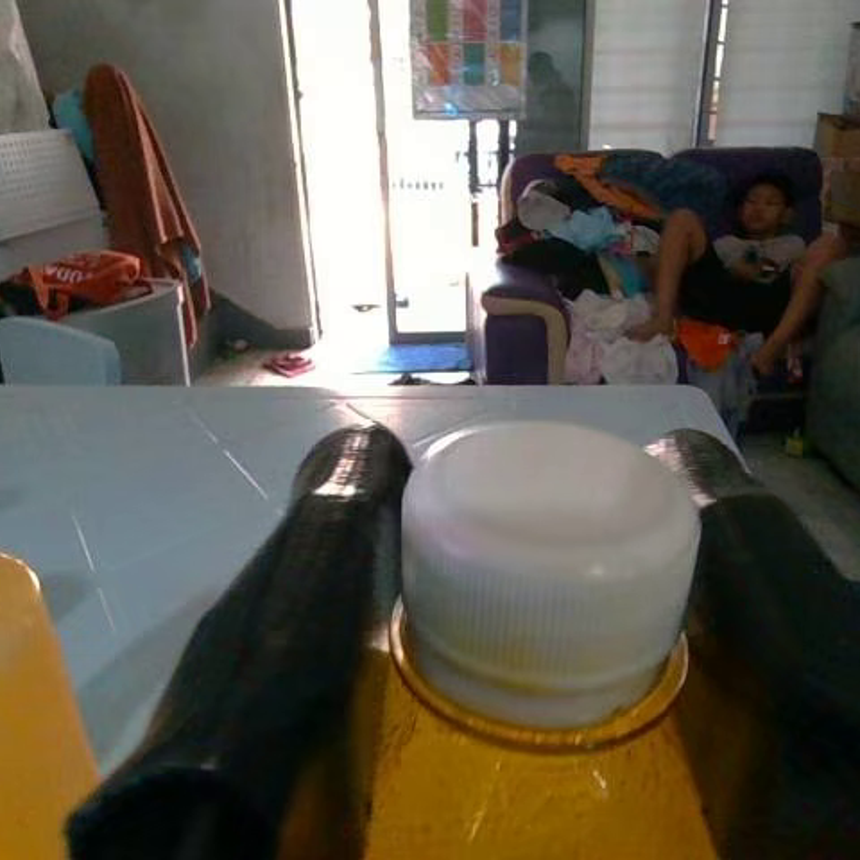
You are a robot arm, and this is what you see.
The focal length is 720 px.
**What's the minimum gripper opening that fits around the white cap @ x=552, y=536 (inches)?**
around 1.0 in

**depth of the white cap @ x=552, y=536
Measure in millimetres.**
around 63 mm

